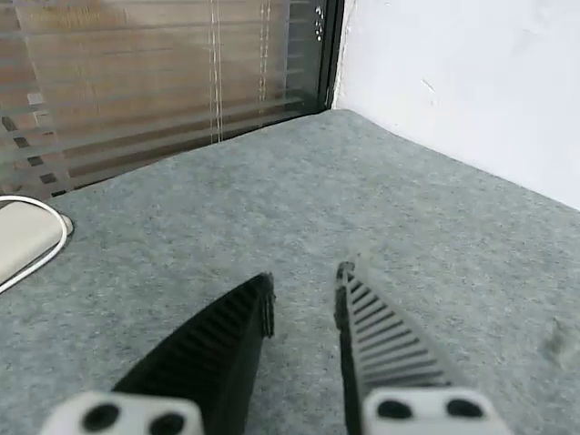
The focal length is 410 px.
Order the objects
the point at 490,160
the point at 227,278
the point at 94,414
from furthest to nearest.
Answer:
the point at 490,160, the point at 227,278, the point at 94,414

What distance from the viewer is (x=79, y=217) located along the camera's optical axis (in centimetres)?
36.9

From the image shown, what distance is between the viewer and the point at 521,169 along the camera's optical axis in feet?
1.491

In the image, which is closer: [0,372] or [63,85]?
[0,372]

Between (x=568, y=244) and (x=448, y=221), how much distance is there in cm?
10.7

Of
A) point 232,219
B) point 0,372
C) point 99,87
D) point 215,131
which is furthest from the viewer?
point 215,131

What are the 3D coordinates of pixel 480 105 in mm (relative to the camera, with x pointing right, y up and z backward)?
(212, 125, -460)

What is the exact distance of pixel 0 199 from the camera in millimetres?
364

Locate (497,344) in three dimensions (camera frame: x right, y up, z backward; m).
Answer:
(0.143, -0.087, -0.284)

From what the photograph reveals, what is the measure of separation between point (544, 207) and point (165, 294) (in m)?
0.383

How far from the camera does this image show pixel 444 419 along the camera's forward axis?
0.249 ft

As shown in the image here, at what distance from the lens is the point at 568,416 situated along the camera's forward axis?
0.799ft

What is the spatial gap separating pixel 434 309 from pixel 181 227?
0.221m

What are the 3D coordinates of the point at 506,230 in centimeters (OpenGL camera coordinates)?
(20.6, -1.3, -39.2)

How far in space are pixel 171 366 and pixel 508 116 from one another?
46.0 centimetres

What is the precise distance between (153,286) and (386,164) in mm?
302

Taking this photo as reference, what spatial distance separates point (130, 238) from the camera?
1.146 feet

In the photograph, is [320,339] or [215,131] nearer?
[320,339]

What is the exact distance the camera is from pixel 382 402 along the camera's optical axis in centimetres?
8.0

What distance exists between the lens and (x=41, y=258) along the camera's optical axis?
1.062 feet

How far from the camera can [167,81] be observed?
47.2 centimetres

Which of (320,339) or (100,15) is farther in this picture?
(100,15)

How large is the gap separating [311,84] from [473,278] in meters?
0.365
